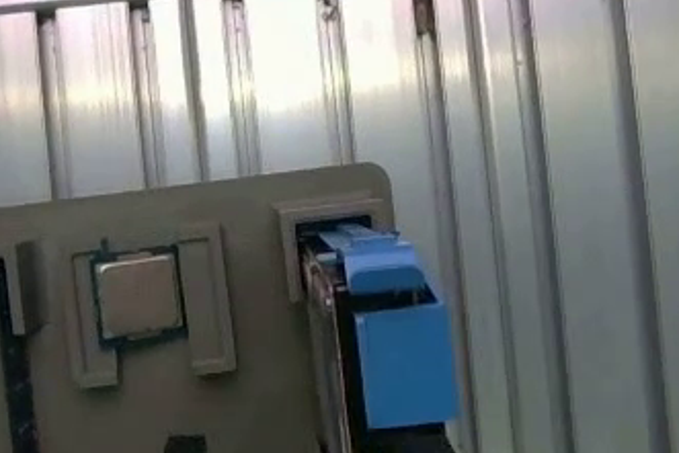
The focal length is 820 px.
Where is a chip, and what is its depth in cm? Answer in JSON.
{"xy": [142, 298], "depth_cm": 32.4}
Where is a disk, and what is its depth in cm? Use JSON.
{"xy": [388, 343], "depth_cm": 18.1}
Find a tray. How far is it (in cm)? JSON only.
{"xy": [9, 222], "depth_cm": 33.5}
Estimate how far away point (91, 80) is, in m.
0.345
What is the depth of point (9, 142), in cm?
34.5
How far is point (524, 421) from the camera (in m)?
0.339
